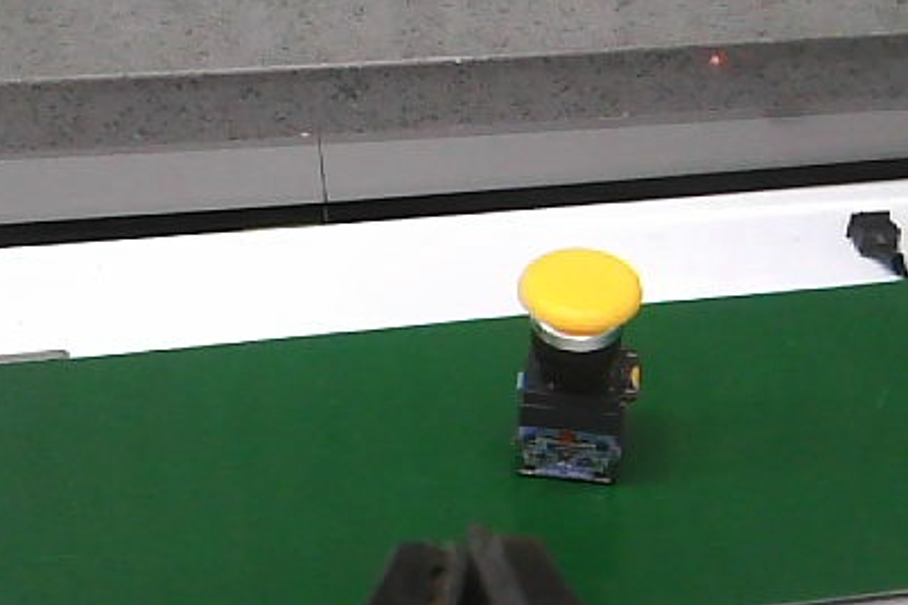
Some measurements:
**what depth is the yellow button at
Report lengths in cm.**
33 cm.

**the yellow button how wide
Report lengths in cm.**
4 cm.

